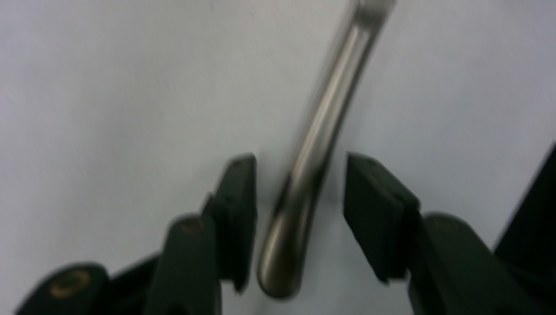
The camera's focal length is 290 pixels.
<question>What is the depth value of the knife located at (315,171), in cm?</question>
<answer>11 cm or so.</answer>
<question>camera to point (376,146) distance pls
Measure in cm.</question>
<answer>I'd estimate 11 cm.</answer>
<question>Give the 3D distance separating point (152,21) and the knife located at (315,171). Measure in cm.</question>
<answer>They're about 9 cm apart.</answer>
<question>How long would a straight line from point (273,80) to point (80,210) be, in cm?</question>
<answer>roughly 10 cm</answer>
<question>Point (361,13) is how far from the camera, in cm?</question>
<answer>The camera is 11 cm from point (361,13).</answer>
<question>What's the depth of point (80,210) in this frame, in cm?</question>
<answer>That's 12 cm.</answer>
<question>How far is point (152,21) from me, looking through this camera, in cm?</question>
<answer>11 cm or so.</answer>
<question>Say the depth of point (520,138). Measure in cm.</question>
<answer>The camera is 11 cm from point (520,138).</answer>
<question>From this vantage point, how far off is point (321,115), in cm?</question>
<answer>I'd say 11 cm.</answer>
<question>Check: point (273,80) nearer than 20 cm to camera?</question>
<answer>Yes.</answer>
